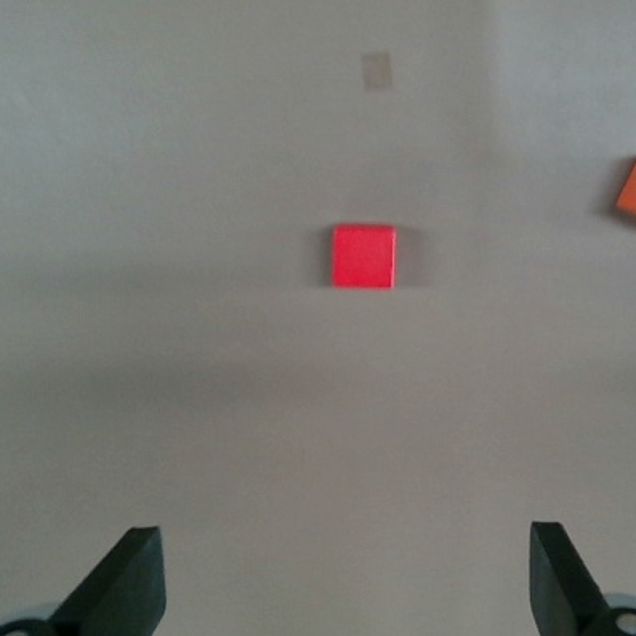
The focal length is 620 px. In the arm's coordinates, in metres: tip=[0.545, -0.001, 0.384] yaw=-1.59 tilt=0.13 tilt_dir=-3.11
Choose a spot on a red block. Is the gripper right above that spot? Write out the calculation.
Red block: pixel (364, 247)
Going straight down, the gripper lands at: (373, 285)
Offset right in the picture ≈ -0.007 m
Offset up in the picture ≈ 0.031 m
Picture right, in the arm's axes = (cos(yaw), sin(yaw)) = (cos(-1.59), sin(-1.59)) = (-0.019, -1.000)
Picture up, in the arm's axes = (-sin(yaw), cos(yaw)) = (1.000, -0.019)
Move = offset right × picture right + offset up × picture up = -0.007 × (-0.019, -1.000) + 0.031 × (1.000, -0.019) = (0.031, 0.006) m
Goal = tip + move = (0.545, -0.001) + (0.031, 0.006) = (0.576, 0.005) m
Distance to move = √(0.031² + 0.006²) = 0.032 m
Lined up (within 0.02 m)? 0.032 ≥ 0.02, so no
